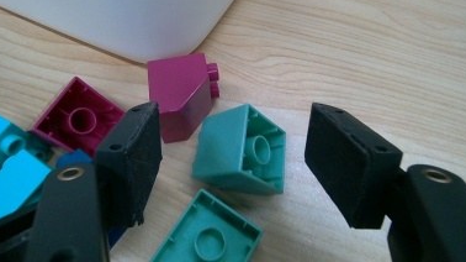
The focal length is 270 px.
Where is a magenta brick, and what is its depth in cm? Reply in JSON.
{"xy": [184, 89], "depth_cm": 12.5}
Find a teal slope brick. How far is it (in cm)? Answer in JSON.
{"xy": [239, 156], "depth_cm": 10.7}
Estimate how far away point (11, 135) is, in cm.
12.0
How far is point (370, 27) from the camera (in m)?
0.180
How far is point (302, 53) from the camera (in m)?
0.171
